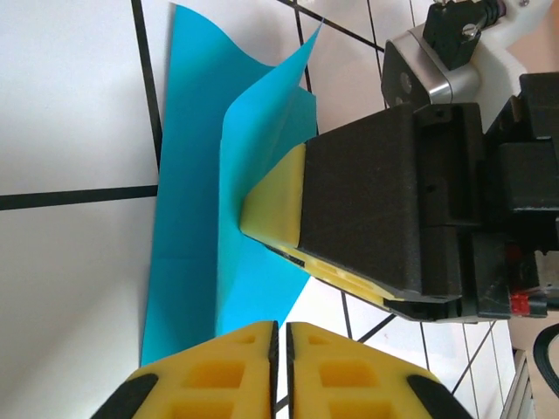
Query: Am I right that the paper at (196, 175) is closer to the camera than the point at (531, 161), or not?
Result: no
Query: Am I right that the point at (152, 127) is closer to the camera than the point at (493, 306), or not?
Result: no
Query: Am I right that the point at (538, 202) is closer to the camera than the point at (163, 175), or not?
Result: yes
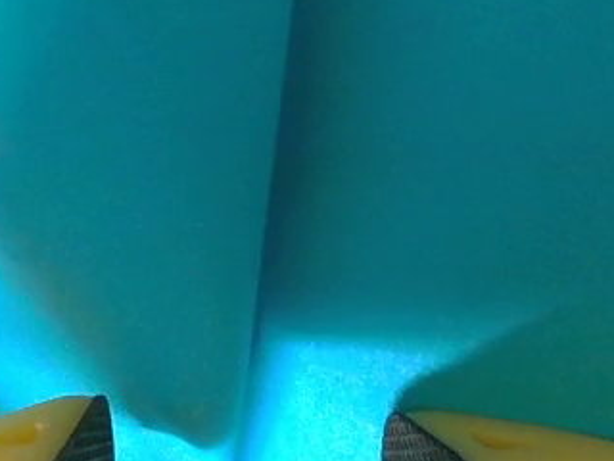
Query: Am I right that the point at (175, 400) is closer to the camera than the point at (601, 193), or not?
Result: no
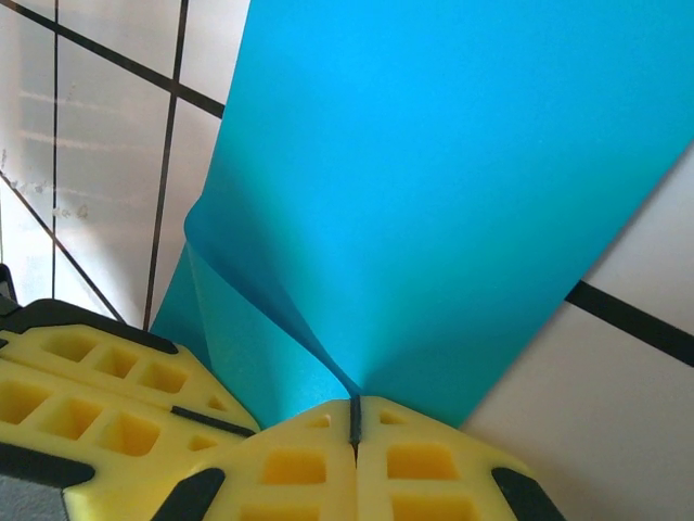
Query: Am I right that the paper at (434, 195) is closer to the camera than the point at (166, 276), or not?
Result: yes
